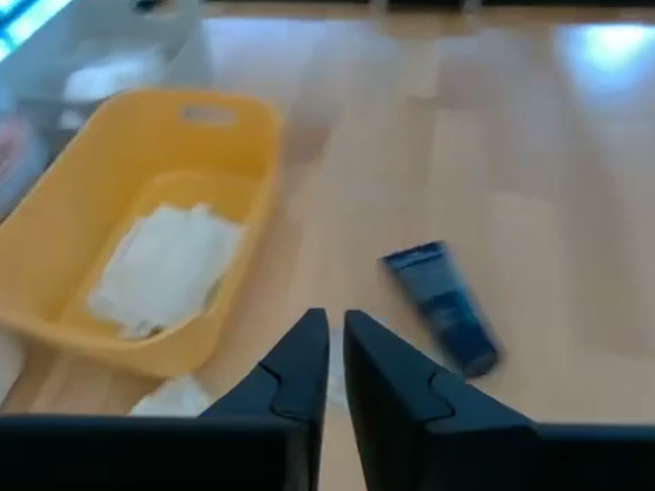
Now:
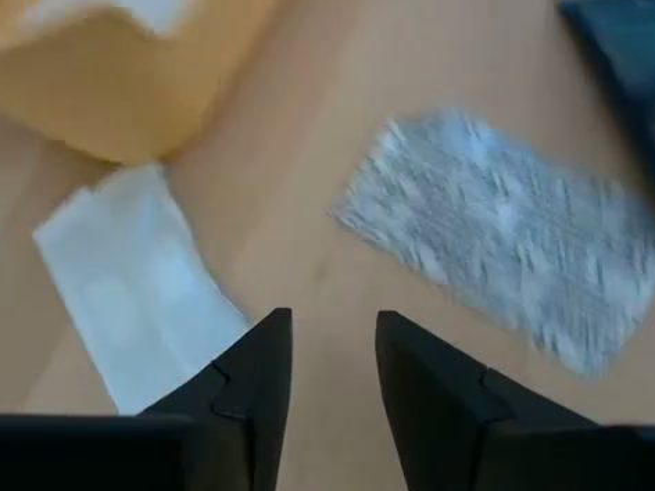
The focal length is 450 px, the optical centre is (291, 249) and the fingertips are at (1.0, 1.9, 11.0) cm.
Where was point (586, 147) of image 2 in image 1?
[408, 329]
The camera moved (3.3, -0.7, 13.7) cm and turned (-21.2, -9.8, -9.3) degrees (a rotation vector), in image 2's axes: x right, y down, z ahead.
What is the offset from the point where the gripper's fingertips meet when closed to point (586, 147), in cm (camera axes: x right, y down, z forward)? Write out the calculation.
Match in image 1: (408, 329)
Lens distortion: small
With the camera's turn undone = (408, 329) rotated by (21.2, 9.8, 9.3) degrees = (493, 186)
Disparity in x = 493 - 586 = -93 px
Pixels from centre = 493 - 291 = 202 px
Depth = (focal length · move right - pixels from centre · move ahead) / disparity = (450 · 3.3 - 202 · 13.7) / (-93) = (1485 - 2767.4) / (-93) = -1282.4 / (-93) = 13.8 cm
Right of the camera = (x - centre x) · depth / focal length = (586 - 291) · 13.8 / 450 = 9.0 cm
Down from the camera = (y - centre y) · depth / focal length = (147 - 249) · 13.8 / 450 = -3.1 cm
Offset = (right, down, depth) - fingertips = (9.0, -3.1, 13.8) - (1.0, 1.9, 11.0) = (8.0, -5.0, 2.8) cm
Between the fingers? no
